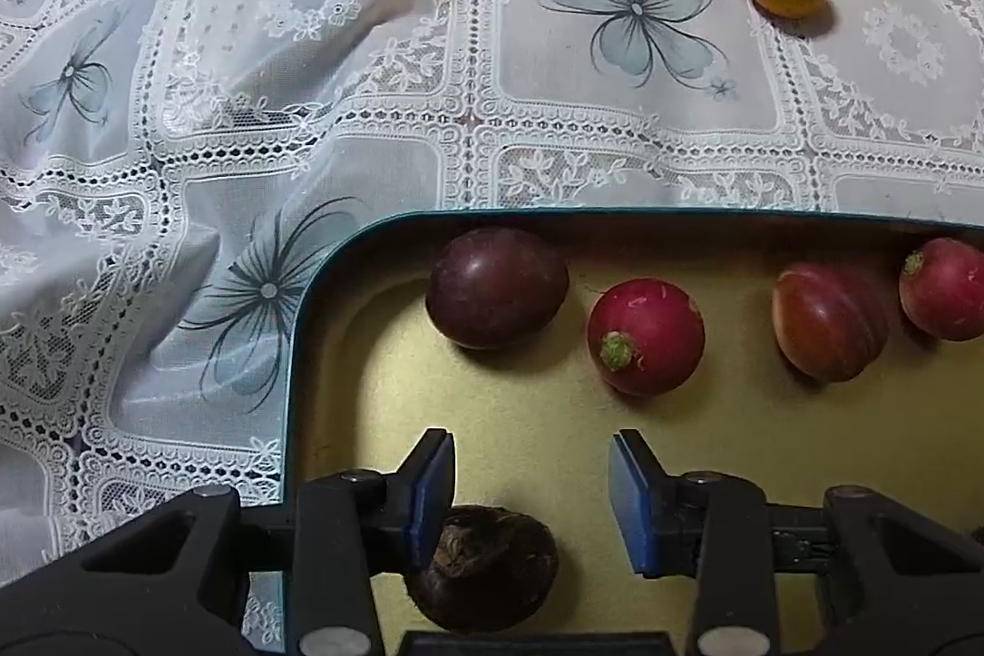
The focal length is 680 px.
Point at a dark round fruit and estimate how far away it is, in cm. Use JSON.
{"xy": [497, 283], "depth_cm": 19.5}
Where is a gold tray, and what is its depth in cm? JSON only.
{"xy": [930, 426], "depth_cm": 22.6}
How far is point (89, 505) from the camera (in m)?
0.167
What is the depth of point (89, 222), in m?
0.225
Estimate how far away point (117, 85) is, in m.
0.234
